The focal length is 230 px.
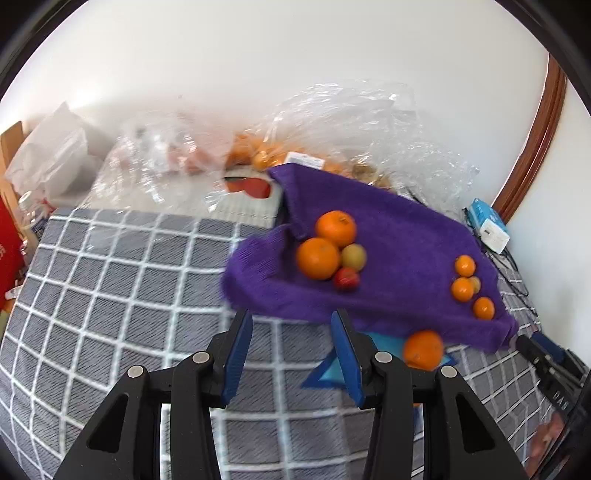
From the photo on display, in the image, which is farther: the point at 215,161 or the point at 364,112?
the point at 364,112

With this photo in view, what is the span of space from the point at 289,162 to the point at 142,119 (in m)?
0.225

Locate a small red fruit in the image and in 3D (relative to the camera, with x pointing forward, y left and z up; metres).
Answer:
(346, 279), at (0.197, -0.049, -0.020)

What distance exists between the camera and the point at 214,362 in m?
0.073

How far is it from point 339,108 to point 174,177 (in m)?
0.272

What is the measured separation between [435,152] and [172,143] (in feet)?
1.403

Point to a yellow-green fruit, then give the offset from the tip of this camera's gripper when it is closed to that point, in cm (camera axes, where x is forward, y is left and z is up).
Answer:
(354, 257), offset (8.0, -5.9, 3.4)

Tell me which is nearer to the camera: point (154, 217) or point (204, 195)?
point (154, 217)

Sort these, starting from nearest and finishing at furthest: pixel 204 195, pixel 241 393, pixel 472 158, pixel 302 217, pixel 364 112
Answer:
pixel 241 393, pixel 204 195, pixel 302 217, pixel 364 112, pixel 472 158

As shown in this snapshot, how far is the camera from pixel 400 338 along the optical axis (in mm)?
187

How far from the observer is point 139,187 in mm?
210

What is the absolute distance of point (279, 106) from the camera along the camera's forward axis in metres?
0.303

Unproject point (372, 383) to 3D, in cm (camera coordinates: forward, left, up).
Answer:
(6.7, -2.8, -4.4)

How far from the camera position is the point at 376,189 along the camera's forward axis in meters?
0.303

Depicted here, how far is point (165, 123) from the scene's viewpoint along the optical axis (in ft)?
0.754

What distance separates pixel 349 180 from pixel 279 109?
0.530 feet

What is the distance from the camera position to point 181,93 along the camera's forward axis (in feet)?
0.984

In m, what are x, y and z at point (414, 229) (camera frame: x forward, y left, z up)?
(0.316, -0.192, 0.042)

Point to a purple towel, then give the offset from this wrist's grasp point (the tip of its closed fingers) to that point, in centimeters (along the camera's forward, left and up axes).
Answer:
[399,236], offset (16.0, -15.0, 6.2)

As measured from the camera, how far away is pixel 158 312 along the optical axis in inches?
6.11
